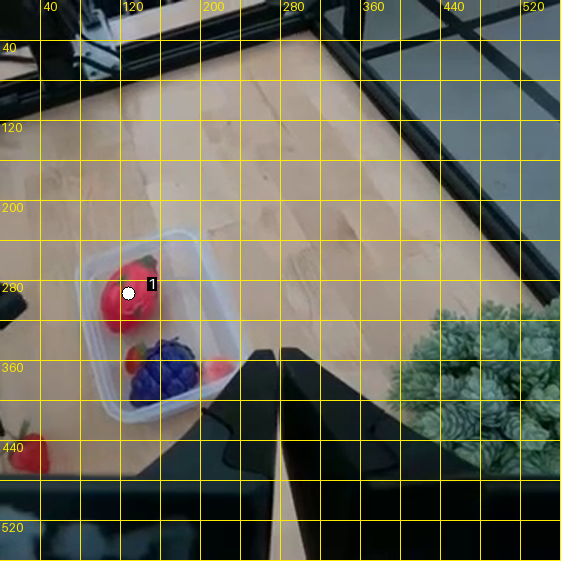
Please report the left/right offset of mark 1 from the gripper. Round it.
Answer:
10cm left
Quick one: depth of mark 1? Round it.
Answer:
45cm
